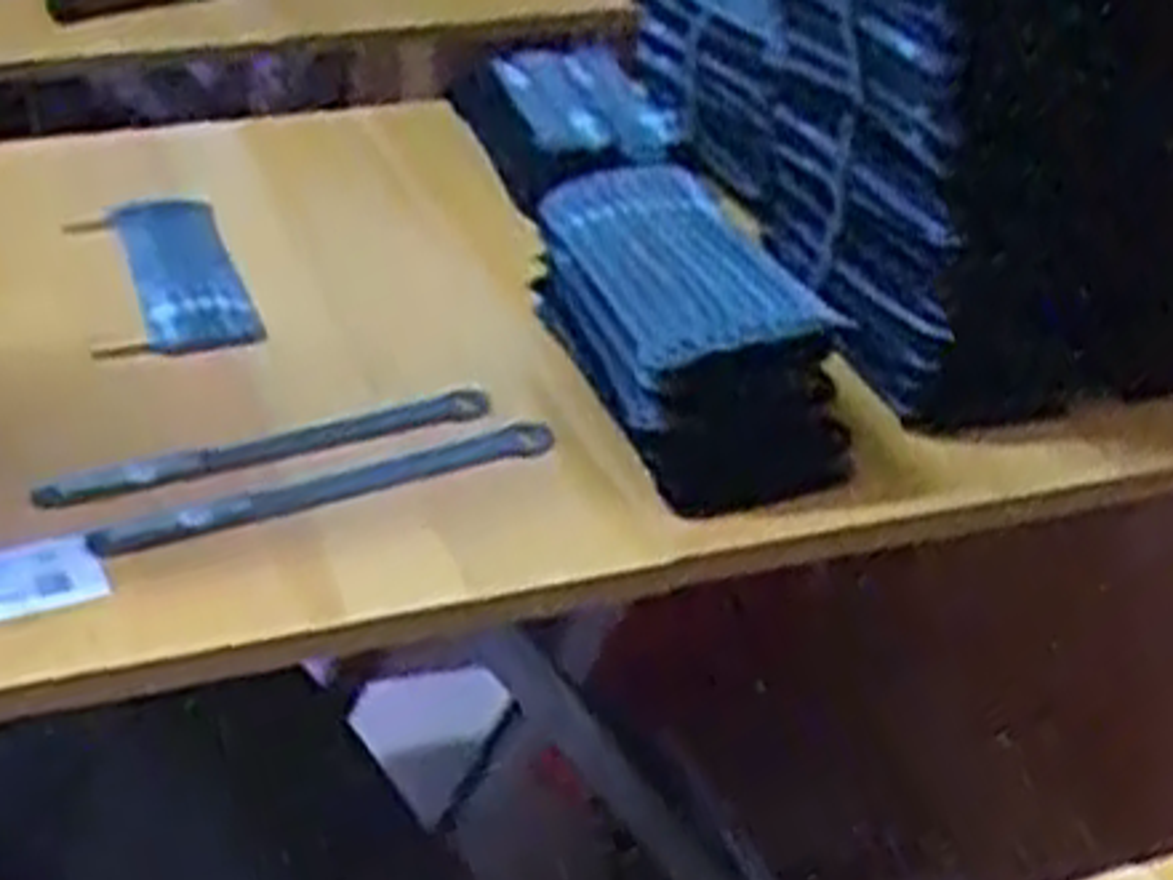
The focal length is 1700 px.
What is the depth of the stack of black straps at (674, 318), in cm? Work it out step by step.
Edge pixels: (594, 171), (808, 494)
Real size ≈ 17.7 cm
Size in the image = √((808 − 594)² + (494 − 171)²) = 387 px
Depth = focal length × real size / size in the image = 1700 × 17.7 / 387 = 77.8 cm
